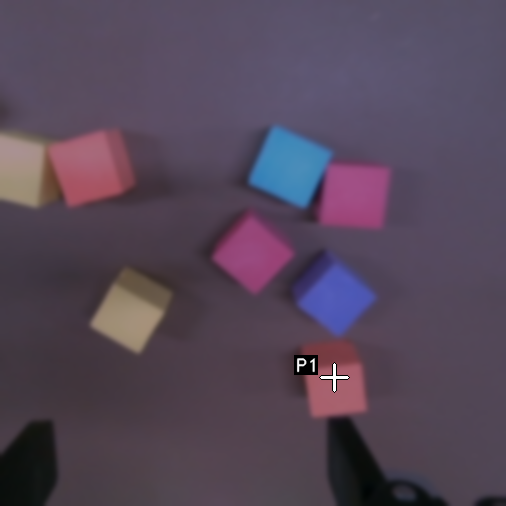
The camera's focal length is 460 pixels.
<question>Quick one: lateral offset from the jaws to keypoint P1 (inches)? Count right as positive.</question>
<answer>5.2</answer>
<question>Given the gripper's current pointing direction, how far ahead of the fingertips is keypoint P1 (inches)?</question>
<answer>12.5</answer>
